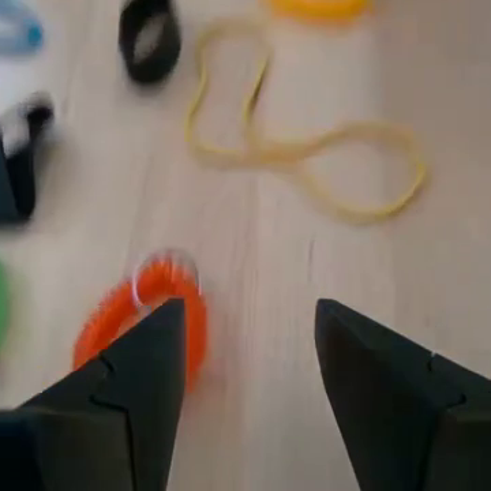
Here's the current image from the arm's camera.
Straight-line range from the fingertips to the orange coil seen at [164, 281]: 5.3 cm.
